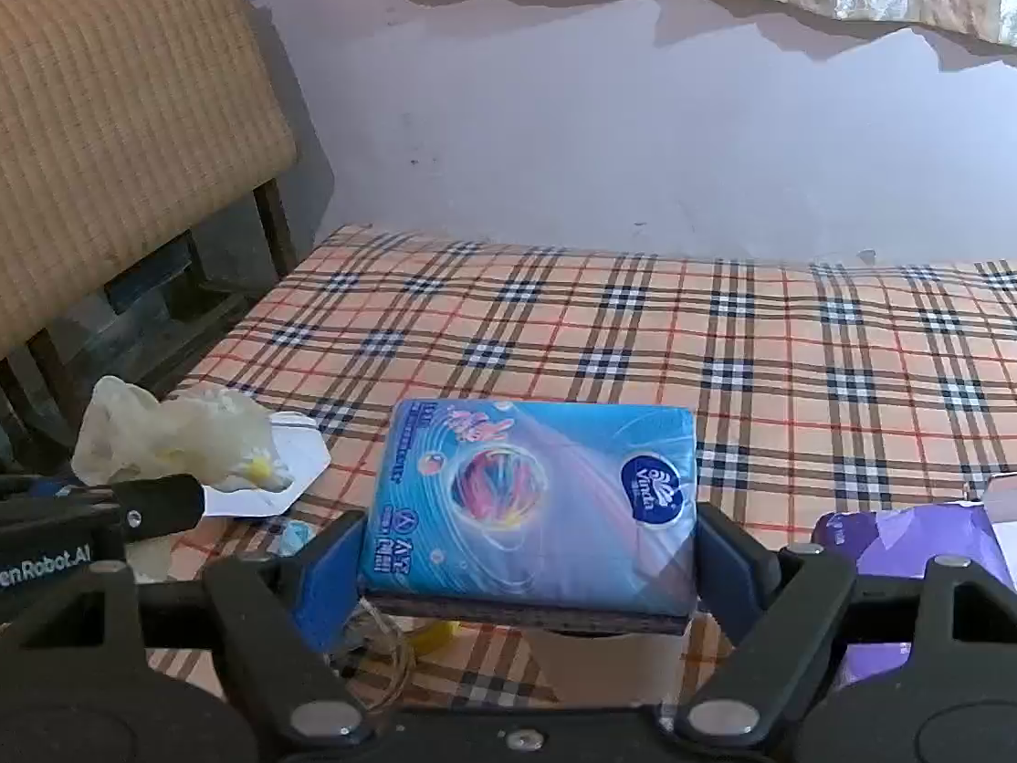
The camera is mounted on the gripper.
Q1. If the true camera distance of the blue tissue pack seen at column 553, row 515 were mistakenly recorded as the distance of the purple pack seen at column 893, row 539, would the recorded value for the purple pack seen at column 893, row 539 be too high or too low?
A1. Too low.

Q2. If the purple pack seen at column 893, row 539 drifted to the left in the image, would it gain clearance from the blue tissue pack seen at column 553, row 515?
A2. No.

Q3. For someone behind the camera facing the same way, is the purple pack seen at column 893, row 539 on their left-hand side?
A3. No.

Q4. Is the sign of range_to(the blue tissue pack seen at column 553, row 515) minus range_to(the purple pack seen at column 893, row 539) negative or positive?
A4. Negative.

